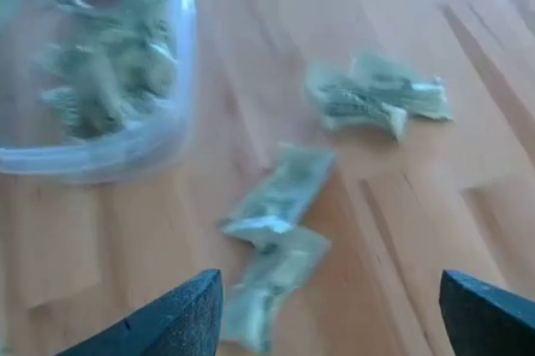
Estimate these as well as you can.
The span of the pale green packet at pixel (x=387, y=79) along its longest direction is 0.056 metres.
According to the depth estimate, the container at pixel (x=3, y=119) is 0.208 metres from the camera.
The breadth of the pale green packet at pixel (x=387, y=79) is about 0.021 metres.
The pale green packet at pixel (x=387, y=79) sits 0.201 metres from the camera.
